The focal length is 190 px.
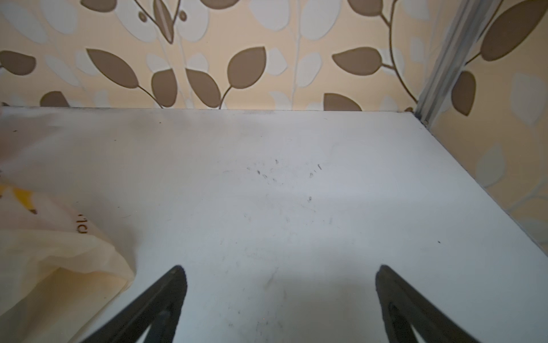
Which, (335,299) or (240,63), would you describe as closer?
(335,299)

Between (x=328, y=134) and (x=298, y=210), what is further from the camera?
(x=328, y=134)

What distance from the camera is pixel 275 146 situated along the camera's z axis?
36.1 centimetres

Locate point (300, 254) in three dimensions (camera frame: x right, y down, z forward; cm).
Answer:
(2.5, 8.7, 20.8)

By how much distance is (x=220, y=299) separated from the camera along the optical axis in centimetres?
17.9

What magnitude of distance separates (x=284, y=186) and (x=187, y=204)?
0.445 feet

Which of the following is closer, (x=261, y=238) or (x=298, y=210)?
(x=261, y=238)

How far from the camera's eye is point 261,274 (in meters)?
0.194

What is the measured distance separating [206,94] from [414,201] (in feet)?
1.590

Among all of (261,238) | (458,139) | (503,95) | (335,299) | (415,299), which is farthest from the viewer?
(458,139)

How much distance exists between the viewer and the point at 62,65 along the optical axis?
1.453 feet

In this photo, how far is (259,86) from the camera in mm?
482

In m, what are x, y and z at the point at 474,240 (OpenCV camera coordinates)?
(0.225, 0.076, 0.218)

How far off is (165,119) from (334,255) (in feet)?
1.472

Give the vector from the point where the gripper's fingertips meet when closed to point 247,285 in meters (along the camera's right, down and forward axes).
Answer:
(-0.029, 0.055, 0.091)

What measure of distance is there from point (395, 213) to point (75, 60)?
70.3 centimetres

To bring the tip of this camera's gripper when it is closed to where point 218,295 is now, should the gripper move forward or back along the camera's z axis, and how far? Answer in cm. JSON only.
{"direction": "forward", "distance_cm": 8.5}

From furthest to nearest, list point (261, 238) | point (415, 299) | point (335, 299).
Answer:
point (261, 238) → point (335, 299) → point (415, 299)

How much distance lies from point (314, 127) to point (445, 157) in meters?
0.231

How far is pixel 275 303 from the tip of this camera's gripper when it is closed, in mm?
103

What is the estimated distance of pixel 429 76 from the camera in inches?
16.74

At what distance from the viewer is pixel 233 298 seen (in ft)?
0.588

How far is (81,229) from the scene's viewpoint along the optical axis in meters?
0.192

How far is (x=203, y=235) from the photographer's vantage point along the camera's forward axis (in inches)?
8.91

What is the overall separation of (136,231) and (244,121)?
11.10 inches

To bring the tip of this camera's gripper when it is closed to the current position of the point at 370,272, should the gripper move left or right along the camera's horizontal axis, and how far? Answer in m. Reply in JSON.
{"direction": "right", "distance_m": 0.094}

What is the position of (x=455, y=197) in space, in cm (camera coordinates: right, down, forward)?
(24.6, 3.8, 26.4)
